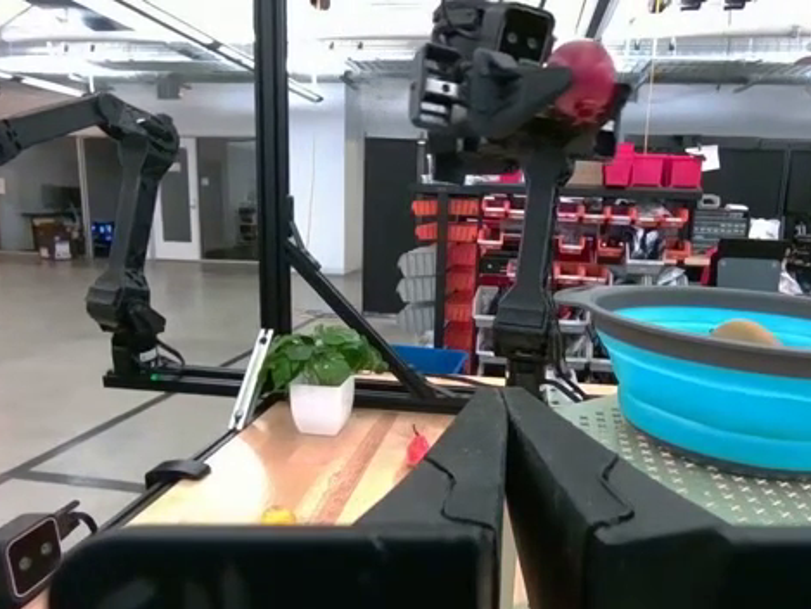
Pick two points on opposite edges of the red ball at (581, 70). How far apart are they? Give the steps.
Real size: about 5.2 cm
Edge pixels: (581, 40), (581, 121)
Size in pixels = 121 - 40 = 81 px
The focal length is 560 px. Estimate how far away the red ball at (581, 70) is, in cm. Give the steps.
Depth = focal length * real size / size in pixels = 560 * 5.2 / 81 = 36.0 cm
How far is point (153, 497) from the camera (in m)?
0.550
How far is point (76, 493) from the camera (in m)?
2.092
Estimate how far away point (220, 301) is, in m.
4.692
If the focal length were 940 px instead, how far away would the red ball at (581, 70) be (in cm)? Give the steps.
Depth = focal length * real size / size in pixels = 940 * 5.2 / 81 = 60.3 cm
